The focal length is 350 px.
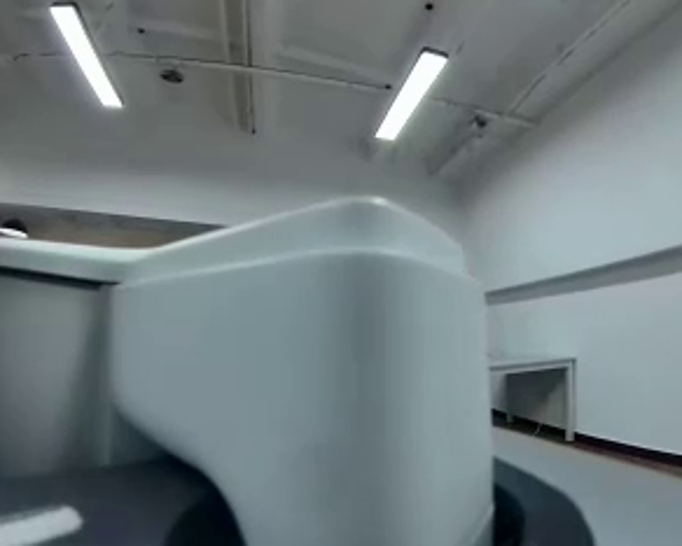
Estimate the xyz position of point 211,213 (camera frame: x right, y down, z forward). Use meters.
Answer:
(-1.399, -0.619, 3.700)

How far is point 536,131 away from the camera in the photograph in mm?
2726

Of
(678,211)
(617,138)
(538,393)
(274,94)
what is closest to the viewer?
(678,211)

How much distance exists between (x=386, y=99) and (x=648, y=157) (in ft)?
7.76

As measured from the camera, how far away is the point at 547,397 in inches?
104.60

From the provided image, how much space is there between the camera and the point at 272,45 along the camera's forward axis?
2.56 metres

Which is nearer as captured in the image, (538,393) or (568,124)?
(568,124)

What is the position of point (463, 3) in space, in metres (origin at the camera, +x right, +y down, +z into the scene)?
(0.754, -1.768, 1.818)

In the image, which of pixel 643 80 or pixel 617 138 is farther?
pixel 617 138

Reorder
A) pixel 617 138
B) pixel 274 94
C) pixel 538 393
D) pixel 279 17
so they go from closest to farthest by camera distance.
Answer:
pixel 617 138, pixel 279 17, pixel 538 393, pixel 274 94

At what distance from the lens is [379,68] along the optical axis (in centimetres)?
279.7

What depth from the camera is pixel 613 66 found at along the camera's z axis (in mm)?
1809

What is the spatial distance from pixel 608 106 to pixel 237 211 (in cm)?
359.4

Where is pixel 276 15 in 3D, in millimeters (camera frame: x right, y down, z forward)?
(-548, -1931, 2278)

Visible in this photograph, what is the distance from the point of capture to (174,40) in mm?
2686

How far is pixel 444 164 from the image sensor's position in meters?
3.77

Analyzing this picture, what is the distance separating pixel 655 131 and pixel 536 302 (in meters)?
1.75

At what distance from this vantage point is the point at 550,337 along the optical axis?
8.739 ft

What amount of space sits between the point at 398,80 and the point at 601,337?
9.105ft

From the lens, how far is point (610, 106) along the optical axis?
1.89 meters

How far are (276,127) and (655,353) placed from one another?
411.8cm

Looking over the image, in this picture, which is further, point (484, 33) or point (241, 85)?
point (241, 85)

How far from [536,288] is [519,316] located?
0.37m
